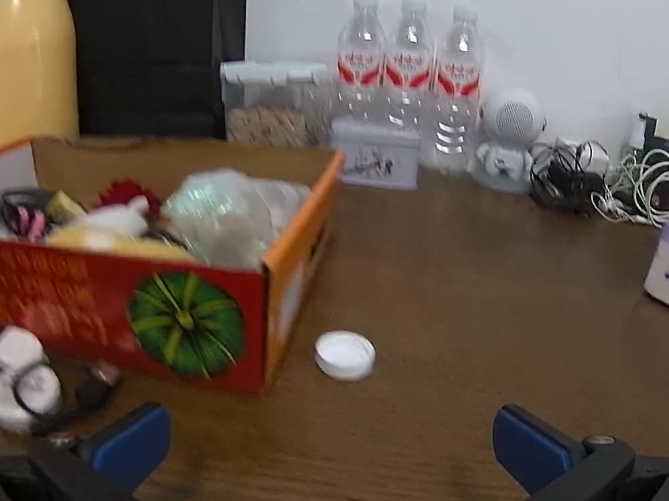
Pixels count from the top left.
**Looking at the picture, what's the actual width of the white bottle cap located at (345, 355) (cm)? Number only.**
3.1

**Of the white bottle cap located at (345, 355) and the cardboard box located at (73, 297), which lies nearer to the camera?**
cardboard box

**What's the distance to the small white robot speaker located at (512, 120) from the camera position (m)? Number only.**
0.561

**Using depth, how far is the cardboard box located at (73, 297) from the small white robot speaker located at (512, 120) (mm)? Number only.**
531

